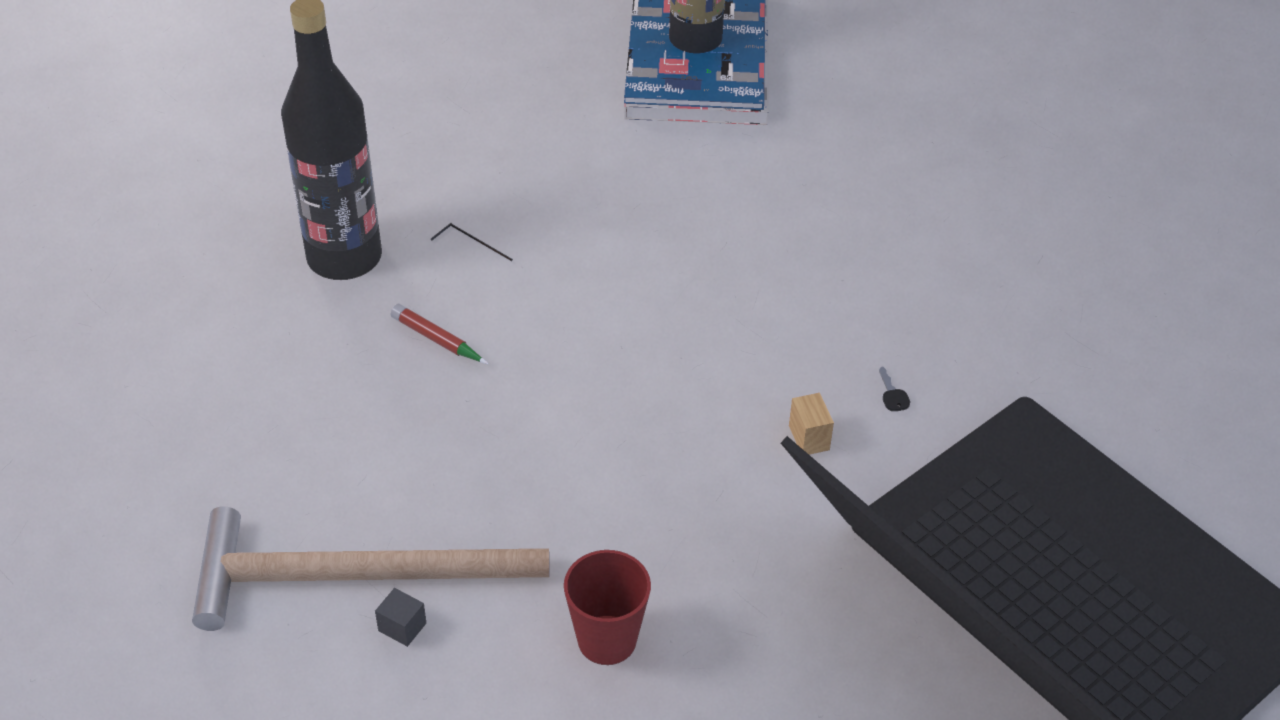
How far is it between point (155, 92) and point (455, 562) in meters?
0.749

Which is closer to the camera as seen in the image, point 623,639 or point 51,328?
point 623,639

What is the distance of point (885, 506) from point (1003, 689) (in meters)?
0.196

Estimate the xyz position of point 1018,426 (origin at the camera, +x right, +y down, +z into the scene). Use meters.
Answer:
(0.347, 0.061, 1.620)

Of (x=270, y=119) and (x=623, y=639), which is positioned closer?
(x=623, y=639)

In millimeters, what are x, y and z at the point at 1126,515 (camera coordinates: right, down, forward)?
(427, 137, 1552)

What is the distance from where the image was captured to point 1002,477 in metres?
1.579

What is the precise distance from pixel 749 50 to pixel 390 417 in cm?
62.7

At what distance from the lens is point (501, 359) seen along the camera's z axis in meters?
1.682

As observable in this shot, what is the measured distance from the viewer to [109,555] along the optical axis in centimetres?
152.1

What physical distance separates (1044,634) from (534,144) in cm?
77.0

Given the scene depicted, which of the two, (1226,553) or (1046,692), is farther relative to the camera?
(1226,553)

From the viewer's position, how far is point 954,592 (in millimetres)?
1274

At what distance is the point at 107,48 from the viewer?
1993mm

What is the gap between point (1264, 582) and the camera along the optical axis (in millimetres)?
1506

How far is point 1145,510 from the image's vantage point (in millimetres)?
1556

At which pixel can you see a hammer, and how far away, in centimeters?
[339,566], 148.9 centimeters

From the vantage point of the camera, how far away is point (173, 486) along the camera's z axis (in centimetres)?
157.3
